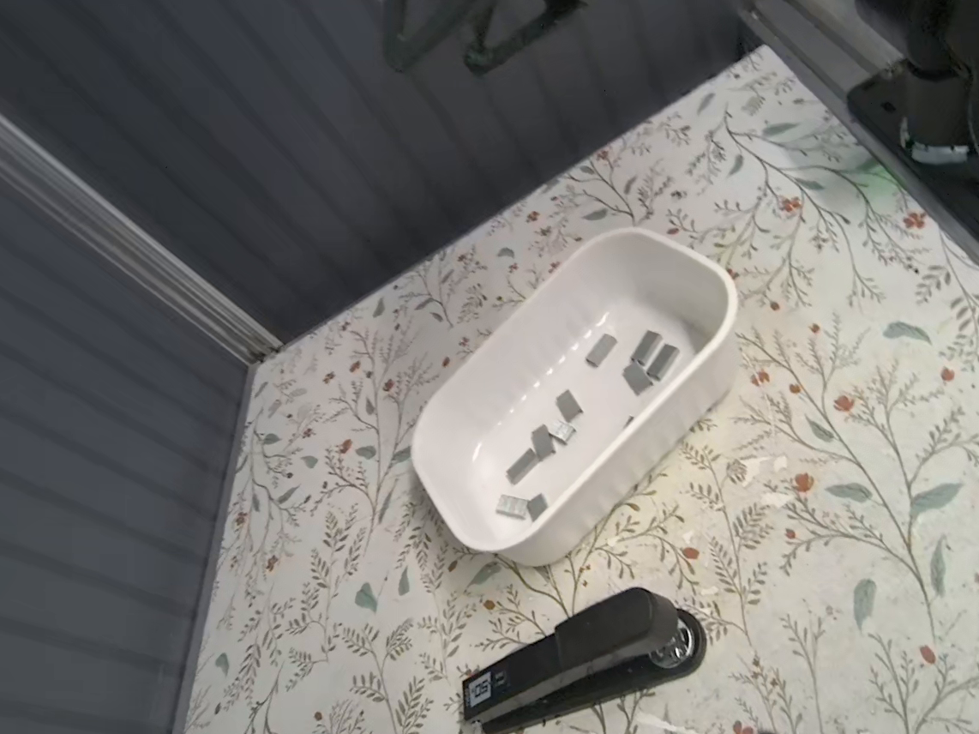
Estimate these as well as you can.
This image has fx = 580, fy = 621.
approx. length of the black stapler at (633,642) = 153 millimetres
